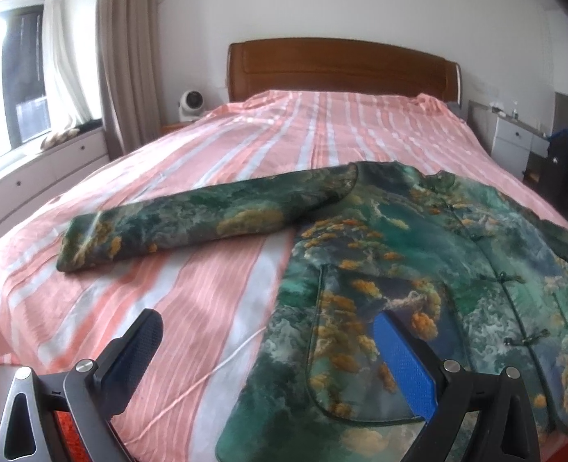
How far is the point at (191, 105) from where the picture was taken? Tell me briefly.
I'd estimate 177.9 centimetres.
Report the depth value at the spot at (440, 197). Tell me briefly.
The camera is 42.8 centimetres from the spot at (440, 197).
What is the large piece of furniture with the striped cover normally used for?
Sleeping or resting
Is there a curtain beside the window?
Yes, there is.
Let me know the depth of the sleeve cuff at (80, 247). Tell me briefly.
I'd estimate 25.5 centimetres.
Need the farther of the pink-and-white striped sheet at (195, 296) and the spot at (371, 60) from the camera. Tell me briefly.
the spot at (371, 60)
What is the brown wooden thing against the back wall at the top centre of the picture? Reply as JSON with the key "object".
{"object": "headboard"}
